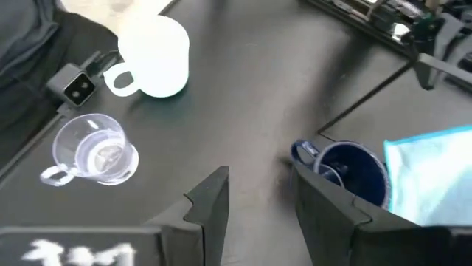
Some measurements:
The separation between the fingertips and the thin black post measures 26.6 cm.
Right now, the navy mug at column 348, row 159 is 26.4 cm from the gripper tips.
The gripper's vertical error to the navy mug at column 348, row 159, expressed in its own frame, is 9.4 cm down.
